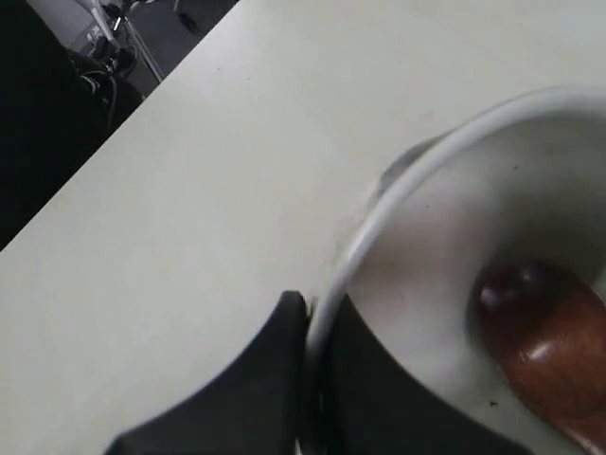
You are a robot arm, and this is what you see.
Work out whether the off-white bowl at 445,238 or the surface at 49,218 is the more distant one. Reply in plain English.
Of the pair the off-white bowl at 445,238 and the surface at 49,218, the one farther out is the surface at 49,218.
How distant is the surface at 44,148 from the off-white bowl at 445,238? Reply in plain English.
Going straight from the off-white bowl at 445,238 to the surface at 44,148 covers 725mm.
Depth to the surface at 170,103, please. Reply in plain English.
By my estimate, the surface at 170,103 is 503mm from the camera.
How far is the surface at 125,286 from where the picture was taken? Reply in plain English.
From where the picture was taken, the surface at 125,286 is about 405mm away.
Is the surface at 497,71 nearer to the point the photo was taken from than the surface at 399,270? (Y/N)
N
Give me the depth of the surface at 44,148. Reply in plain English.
The estimated depth of the surface at 44,148 from the camera is 721mm.
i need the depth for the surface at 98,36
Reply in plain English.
The depth of the surface at 98,36 is 2768mm.
